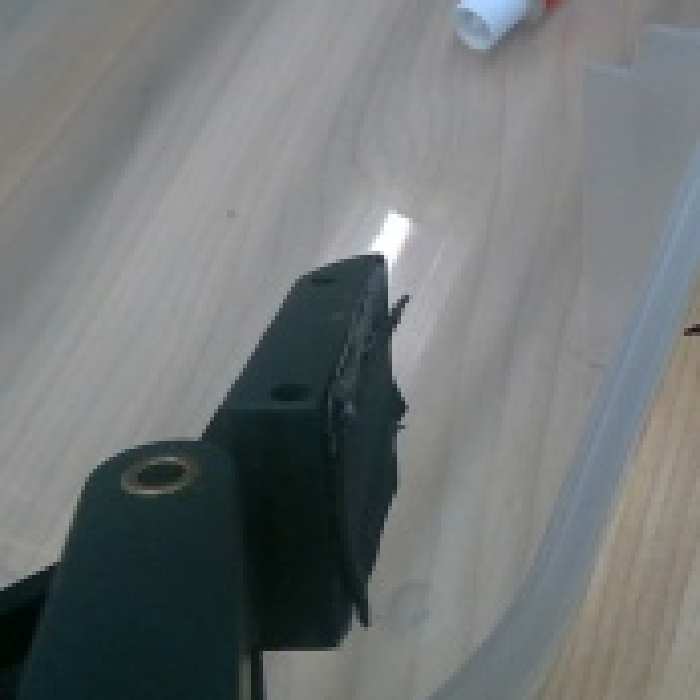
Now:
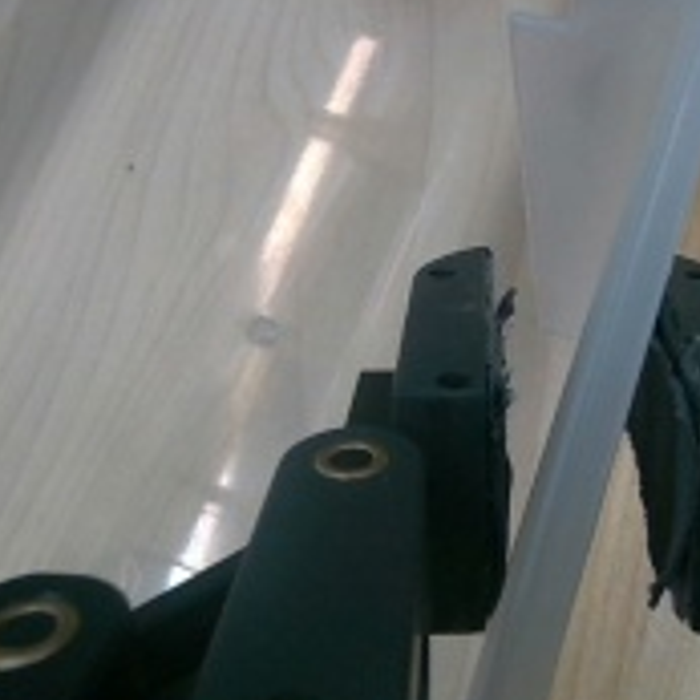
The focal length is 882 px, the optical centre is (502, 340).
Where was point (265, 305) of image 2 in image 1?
hidden
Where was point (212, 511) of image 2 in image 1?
hidden
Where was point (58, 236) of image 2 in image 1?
[167, 266]
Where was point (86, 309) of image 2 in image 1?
[187, 328]
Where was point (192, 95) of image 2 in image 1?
[292, 154]
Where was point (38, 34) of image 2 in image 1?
[164, 99]
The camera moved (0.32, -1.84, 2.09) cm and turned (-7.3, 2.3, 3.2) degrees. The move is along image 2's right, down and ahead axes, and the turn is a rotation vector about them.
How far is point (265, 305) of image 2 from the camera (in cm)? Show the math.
Match in image 1: hidden, so can't triangulate
Depth ~ 18.3 cm
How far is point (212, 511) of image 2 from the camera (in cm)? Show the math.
Match in image 1: hidden, so can't triangulate
Depth ~ 16.9 cm
